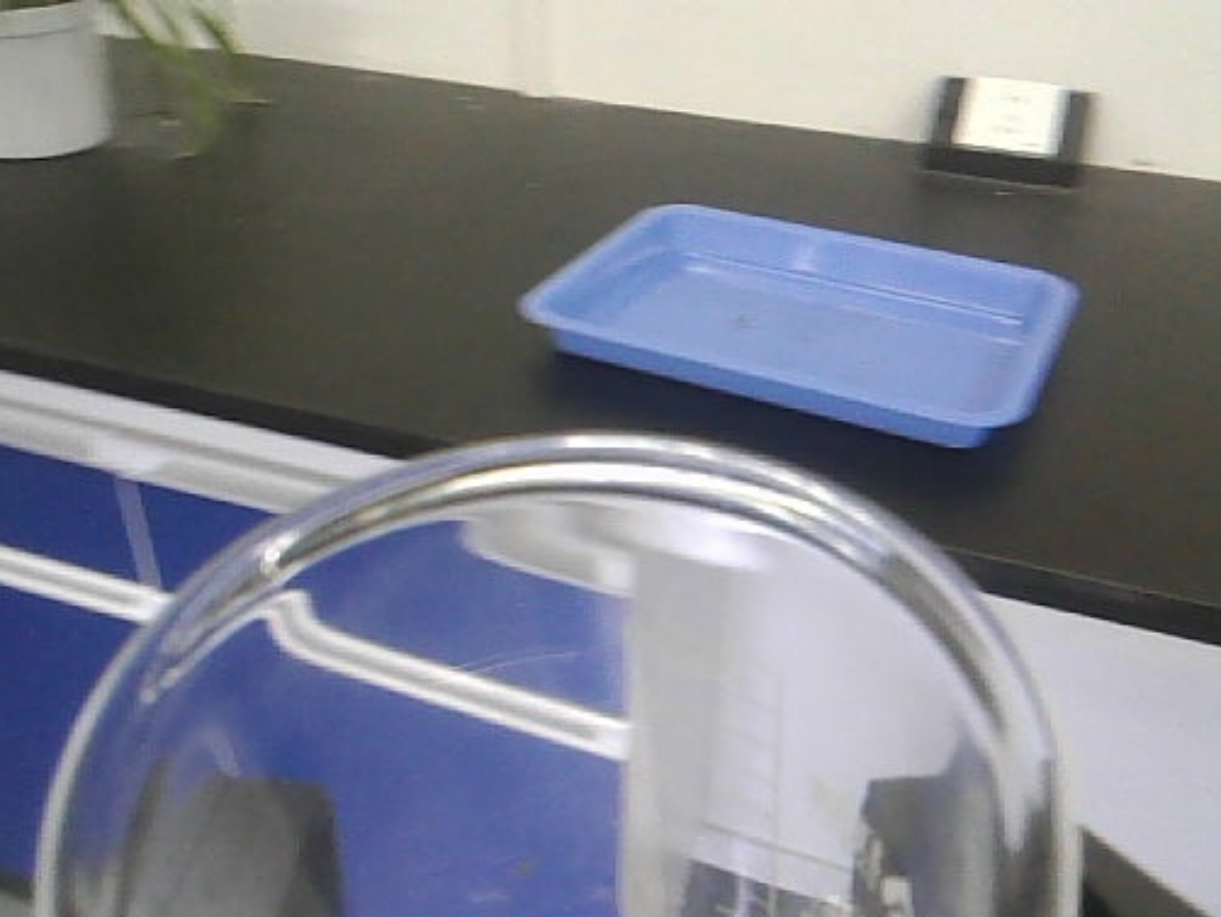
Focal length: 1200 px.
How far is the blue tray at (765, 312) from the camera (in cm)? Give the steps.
Real size: about 33.9 cm
Edges: (557, 271), (1049, 369)
Size in pixels = sqrt((1049 - 557)^2 + (369 - 271)^2) = 502 px
Distance = focal length * real size / size in pixels = 1200 * 33.9 / 502 = 81.0 cm
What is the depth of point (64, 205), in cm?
102.6
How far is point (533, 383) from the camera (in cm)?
80.1
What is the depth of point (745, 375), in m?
0.762
